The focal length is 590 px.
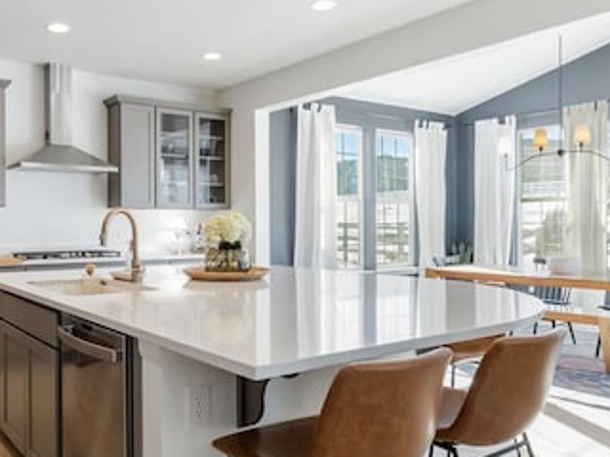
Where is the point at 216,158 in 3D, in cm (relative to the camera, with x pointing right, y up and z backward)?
(-95, 73, -610)

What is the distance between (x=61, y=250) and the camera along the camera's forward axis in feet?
16.7

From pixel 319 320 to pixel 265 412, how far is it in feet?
1.16

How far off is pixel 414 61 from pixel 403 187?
339 centimetres

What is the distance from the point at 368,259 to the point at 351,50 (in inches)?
116

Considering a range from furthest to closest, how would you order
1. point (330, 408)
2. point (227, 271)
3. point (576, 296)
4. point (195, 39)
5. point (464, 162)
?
point (464, 162) → point (576, 296) → point (195, 39) → point (227, 271) → point (330, 408)

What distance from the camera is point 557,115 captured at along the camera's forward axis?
7.49m

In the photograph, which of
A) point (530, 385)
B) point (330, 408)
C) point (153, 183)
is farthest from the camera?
point (153, 183)

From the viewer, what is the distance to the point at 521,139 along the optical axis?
7907 millimetres

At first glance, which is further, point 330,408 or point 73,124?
point 73,124

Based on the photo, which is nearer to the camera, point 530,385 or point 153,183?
point 530,385

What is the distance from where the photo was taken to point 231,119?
6.16 meters

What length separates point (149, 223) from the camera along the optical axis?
19.0ft

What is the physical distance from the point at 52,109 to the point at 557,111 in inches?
226

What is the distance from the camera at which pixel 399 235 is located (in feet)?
25.0

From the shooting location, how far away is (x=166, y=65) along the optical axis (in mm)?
5296

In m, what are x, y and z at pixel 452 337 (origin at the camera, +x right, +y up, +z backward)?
(0.38, -0.29, -1.60)

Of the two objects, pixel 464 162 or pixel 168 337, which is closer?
pixel 168 337

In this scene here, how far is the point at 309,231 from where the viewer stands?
622cm

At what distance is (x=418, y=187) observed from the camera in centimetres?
770

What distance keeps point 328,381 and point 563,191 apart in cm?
636

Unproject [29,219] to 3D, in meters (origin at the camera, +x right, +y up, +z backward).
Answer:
(-2.50, 0.08, -5.02)

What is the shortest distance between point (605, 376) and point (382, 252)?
122 inches
